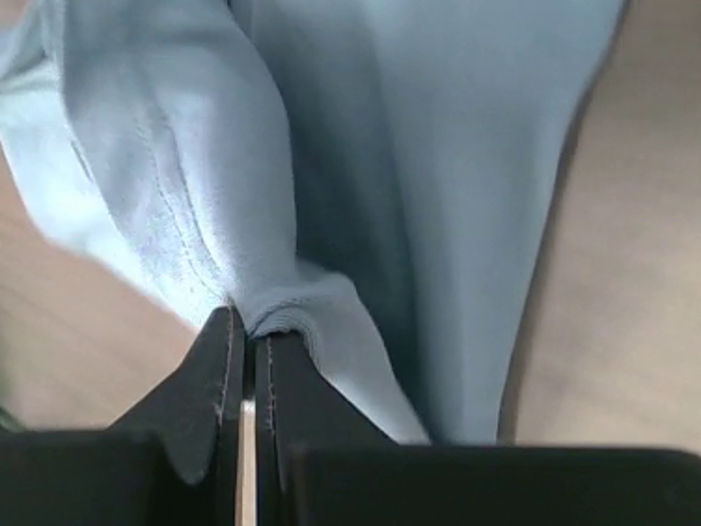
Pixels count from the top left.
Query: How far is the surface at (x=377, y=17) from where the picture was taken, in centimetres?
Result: Depth: 21.0 cm.
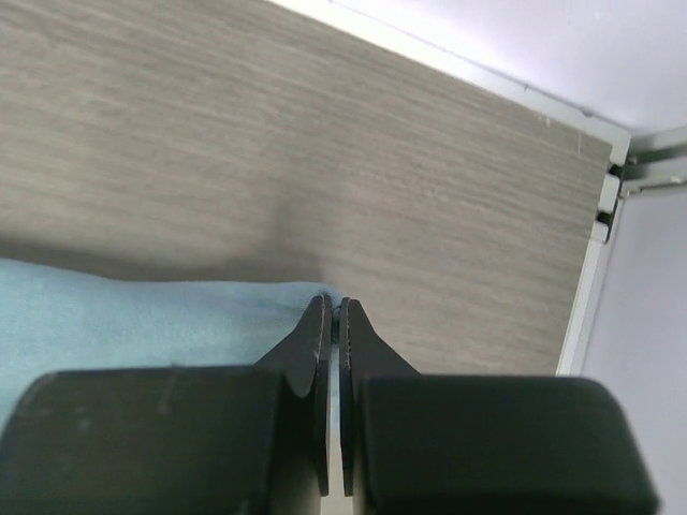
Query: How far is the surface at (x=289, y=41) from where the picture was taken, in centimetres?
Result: Depth: 18.1 cm.
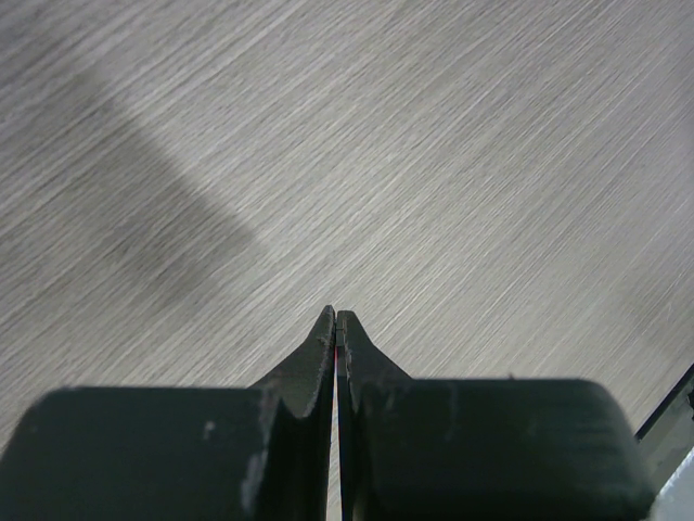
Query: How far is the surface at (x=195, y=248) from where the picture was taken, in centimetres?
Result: Depth: 18.7 cm.
